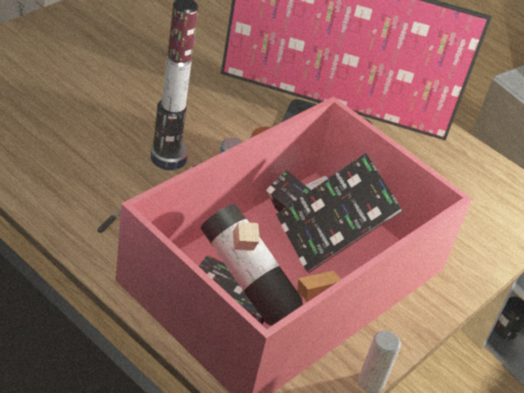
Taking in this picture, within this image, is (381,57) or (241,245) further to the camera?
(381,57)

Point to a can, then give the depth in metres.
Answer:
[175, 85], 2.139 metres

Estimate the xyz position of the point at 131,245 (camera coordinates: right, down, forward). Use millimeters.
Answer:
(-253, 94, 1914)

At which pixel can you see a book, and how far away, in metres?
(338,213), 2.075 metres

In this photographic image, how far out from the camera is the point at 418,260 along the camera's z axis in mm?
2035

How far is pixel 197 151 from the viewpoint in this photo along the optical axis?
7.719ft

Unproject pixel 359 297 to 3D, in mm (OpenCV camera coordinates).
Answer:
(187, 195, 1909)

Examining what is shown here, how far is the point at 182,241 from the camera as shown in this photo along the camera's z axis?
2100mm

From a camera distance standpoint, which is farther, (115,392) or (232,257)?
(232,257)

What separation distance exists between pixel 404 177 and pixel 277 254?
0.322m

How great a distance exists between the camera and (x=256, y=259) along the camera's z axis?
194.2 centimetres

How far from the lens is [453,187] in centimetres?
206.0

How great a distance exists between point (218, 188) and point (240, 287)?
21.8 cm

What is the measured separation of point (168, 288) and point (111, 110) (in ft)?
2.248

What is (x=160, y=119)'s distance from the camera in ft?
7.242

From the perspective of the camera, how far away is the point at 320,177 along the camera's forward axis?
2349 mm

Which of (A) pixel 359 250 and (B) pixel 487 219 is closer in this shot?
(A) pixel 359 250

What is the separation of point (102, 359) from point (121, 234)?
46.8cm

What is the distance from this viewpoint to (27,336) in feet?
5.436
